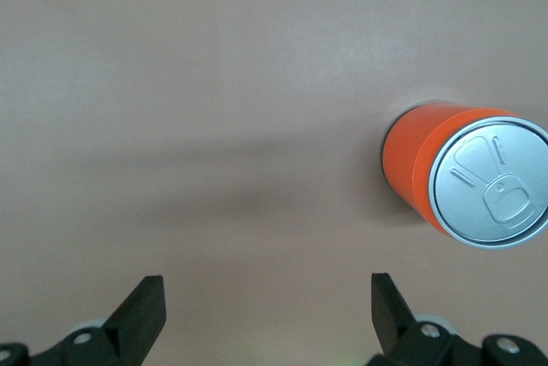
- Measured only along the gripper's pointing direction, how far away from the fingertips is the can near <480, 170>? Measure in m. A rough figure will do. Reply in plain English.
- Looking down the gripper's axis, the fingertips are behind the can near <480, 170> by 0.26 metres.
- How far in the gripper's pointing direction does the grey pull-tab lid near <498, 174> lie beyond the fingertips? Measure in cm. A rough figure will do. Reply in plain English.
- Looking down the gripper's axis, the fingertips are behind the grey pull-tab lid near <498, 174> by 26 centimetres.
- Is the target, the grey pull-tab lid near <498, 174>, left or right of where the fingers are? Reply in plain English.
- To line up with the grey pull-tab lid near <498, 174>, the gripper must shift right.
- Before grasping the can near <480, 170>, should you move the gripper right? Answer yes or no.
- Yes.
